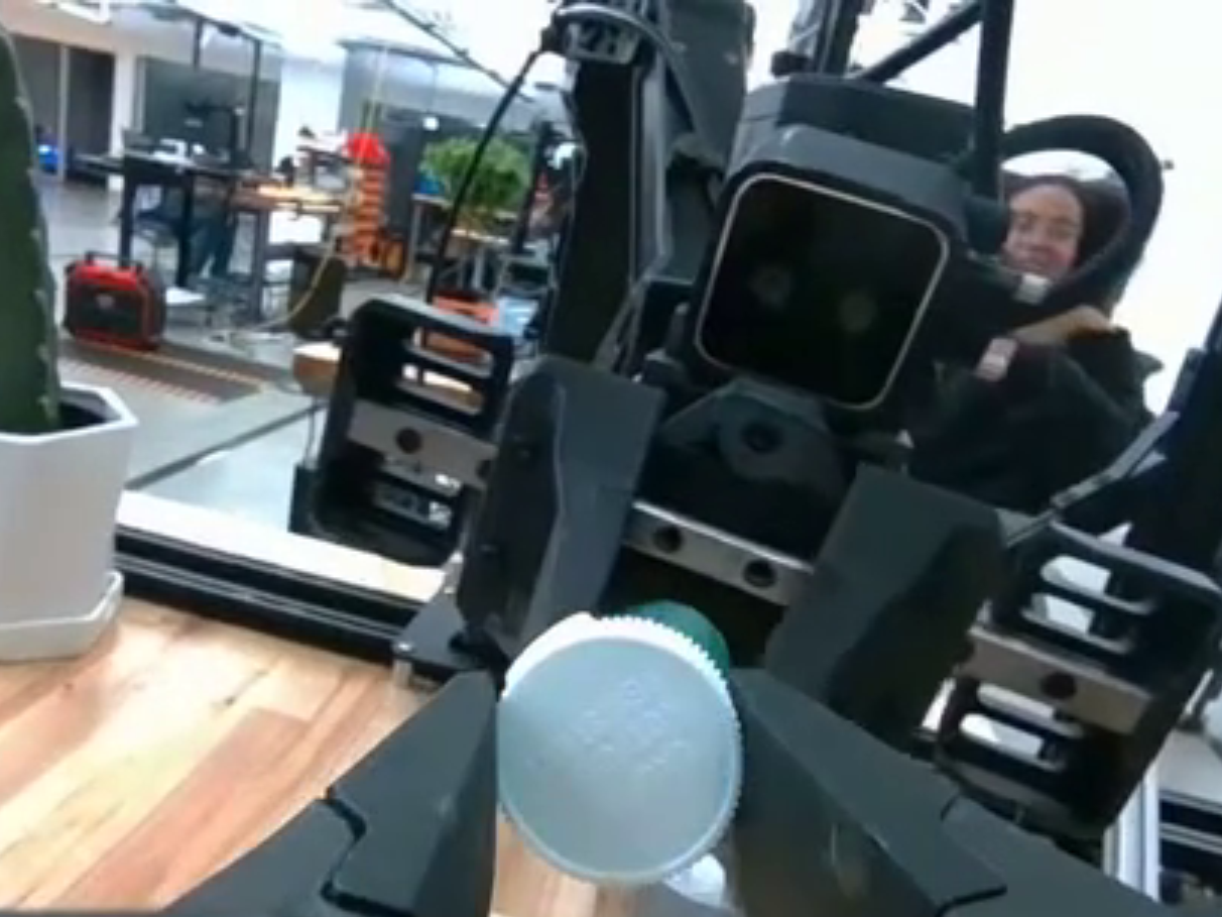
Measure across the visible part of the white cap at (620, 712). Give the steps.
Physical size ≈ 2.6 cm
Endpoints: (620, 615), (620, 885)
Size in pixels = 885 - 615 = 270 px
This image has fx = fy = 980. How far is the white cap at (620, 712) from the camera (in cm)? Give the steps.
Depth = focal length · physical size / size in pixels = 980 · 2.6 / 270 = 9.4 cm
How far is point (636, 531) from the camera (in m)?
0.196
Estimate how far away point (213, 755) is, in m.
0.527
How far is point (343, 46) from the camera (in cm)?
481.6
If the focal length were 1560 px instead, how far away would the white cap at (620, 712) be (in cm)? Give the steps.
Depth = focal length · physical size / size in pixels = 1560 · 2.6 / 270 = 15.0 cm
